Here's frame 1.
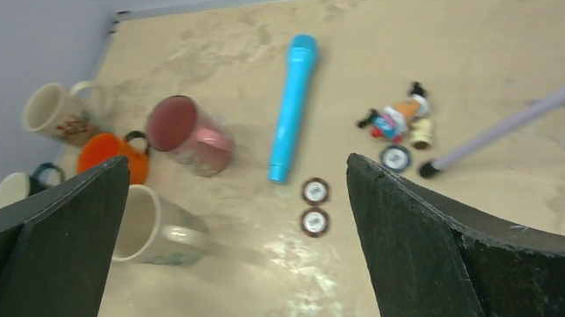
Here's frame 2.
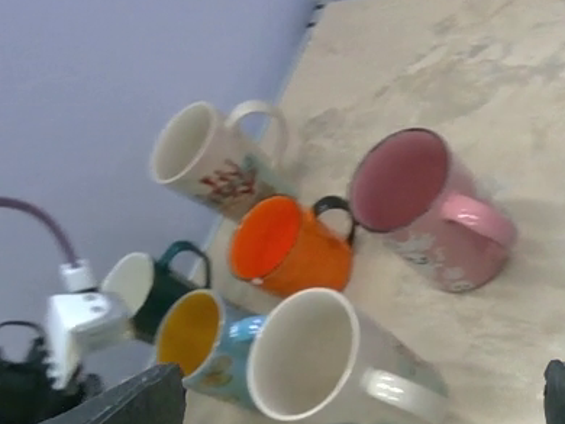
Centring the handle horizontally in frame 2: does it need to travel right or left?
Left.
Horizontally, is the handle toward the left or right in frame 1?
Left.
